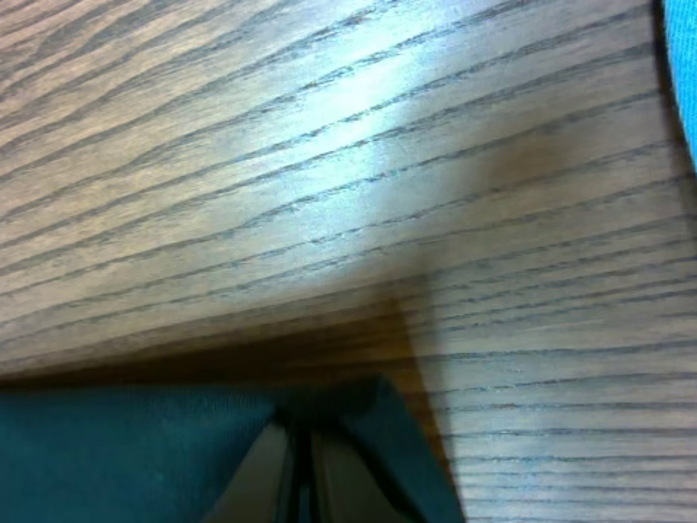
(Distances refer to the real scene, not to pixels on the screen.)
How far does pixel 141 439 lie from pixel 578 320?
0.494 ft

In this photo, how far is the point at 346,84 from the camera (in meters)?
0.127

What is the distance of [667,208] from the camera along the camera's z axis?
12.4 cm

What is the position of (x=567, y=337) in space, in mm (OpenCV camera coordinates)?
(60, 21, 137)

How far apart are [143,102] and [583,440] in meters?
0.166

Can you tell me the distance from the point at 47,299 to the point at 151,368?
48mm

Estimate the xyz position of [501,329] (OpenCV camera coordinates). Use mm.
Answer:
(43, 19, 139)

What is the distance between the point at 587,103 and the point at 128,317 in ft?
0.506

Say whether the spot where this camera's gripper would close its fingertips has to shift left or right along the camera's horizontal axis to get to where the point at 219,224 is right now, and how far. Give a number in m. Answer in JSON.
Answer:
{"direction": "left", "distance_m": 0.031}

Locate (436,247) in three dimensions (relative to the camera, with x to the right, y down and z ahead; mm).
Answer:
(24, -4, 136)

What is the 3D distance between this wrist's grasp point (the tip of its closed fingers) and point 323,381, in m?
0.060

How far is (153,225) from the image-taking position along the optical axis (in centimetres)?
14.9

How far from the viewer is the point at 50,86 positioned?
0.141 m

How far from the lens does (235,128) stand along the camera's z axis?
13.6 centimetres

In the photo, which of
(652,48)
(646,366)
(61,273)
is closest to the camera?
(652,48)

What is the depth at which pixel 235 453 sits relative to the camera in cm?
15.5

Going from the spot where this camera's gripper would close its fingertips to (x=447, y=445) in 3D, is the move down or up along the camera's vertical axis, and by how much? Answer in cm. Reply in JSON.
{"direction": "down", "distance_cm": 2.4}

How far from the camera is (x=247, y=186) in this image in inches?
5.51

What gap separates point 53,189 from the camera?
152mm

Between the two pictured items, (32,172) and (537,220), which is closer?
(537,220)

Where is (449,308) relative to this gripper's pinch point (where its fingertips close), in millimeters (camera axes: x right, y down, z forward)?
(39, -21, 46)

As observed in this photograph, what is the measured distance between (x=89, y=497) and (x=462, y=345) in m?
0.164

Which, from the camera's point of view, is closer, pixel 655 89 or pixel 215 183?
pixel 655 89

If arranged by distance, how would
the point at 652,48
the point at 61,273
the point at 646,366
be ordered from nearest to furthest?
the point at 652,48, the point at 646,366, the point at 61,273

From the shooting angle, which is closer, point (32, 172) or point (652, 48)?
point (652, 48)

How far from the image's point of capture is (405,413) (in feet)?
0.484

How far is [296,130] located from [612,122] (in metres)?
0.079
